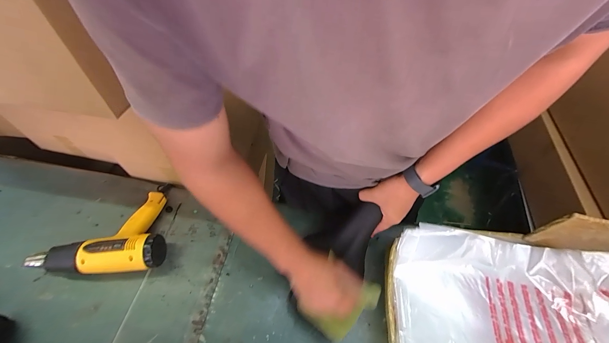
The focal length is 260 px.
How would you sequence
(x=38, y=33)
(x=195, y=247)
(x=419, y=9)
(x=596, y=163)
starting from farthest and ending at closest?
(x=596, y=163)
(x=195, y=247)
(x=38, y=33)
(x=419, y=9)

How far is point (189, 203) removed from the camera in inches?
27.08

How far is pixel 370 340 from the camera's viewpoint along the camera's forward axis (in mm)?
522

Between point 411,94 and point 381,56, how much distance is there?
0.068m

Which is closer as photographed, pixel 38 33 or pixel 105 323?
pixel 38 33

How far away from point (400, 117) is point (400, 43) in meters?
0.110

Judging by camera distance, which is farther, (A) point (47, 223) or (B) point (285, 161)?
(A) point (47, 223)

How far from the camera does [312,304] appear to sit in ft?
1.573

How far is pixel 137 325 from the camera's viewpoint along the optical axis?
1.747 ft

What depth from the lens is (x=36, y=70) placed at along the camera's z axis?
359mm

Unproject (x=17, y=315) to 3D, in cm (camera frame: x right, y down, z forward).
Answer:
(-58.8, 29.4, 53.9)

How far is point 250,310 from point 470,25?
0.579m

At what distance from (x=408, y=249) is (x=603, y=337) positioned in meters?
0.343

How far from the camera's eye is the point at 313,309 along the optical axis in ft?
1.572

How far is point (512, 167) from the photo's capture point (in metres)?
1.188

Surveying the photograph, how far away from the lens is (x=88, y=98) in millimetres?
492

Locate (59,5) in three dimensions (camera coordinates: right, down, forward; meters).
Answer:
(-0.256, -0.174, 0.275)

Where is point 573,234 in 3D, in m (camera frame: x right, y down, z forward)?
(0.479, 0.112, 0.469)

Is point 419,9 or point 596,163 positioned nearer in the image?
point 419,9

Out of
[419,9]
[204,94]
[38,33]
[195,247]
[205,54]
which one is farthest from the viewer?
[195,247]

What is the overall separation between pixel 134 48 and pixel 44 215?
70.0 cm

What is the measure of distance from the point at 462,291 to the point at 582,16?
0.484m

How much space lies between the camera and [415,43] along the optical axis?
216 mm
